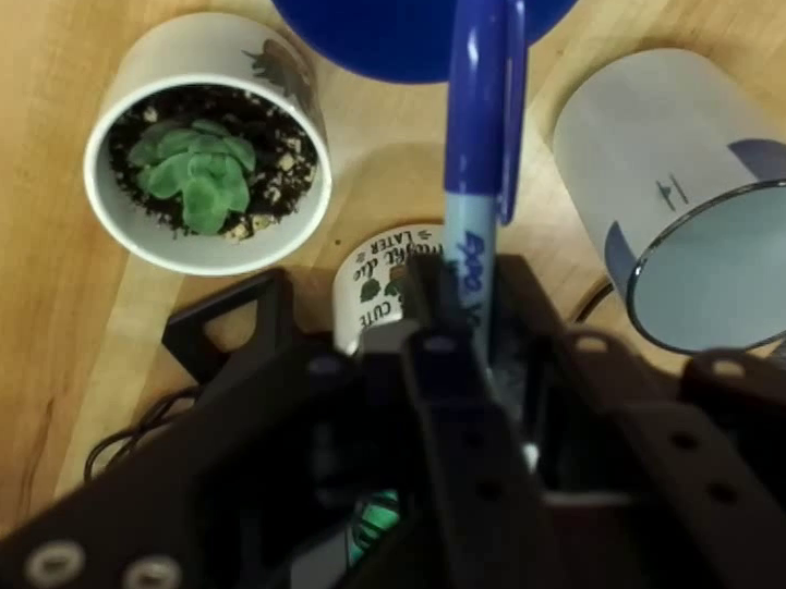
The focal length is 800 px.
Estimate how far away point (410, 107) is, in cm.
31.2
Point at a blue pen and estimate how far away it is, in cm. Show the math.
Position in the image: (488, 19)
Edges: (446, 133), (520, 138)
Span in pixels = sqrt((520 - 446)^2 + (138 - 133)^2) = 74 px
Physical span: about 1.4 cm
Distance = focal length * physical span / span in pixels = 800 * 1.4 / 74 = 15.1 cm
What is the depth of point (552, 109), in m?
0.32
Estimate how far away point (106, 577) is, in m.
0.08
